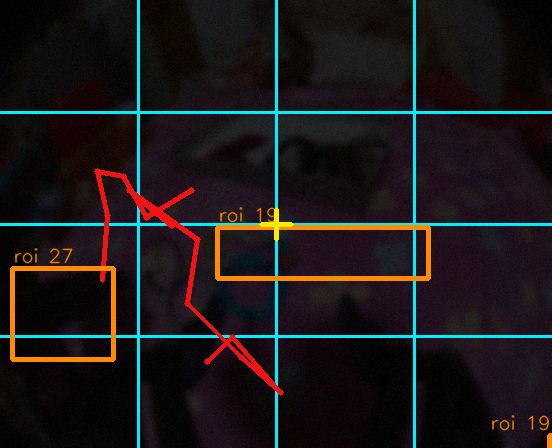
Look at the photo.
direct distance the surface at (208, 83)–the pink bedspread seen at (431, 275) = 1092 mm.
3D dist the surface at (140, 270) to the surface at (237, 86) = 880 mm.
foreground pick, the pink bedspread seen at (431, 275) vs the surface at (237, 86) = The pink bedspread seen at (431, 275).
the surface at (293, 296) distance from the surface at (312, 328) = 30 mm.
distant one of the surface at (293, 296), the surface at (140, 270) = The surface at (140, 270).
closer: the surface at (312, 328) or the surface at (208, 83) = The surface at (312, 328).
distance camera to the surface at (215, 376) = 134 mm.
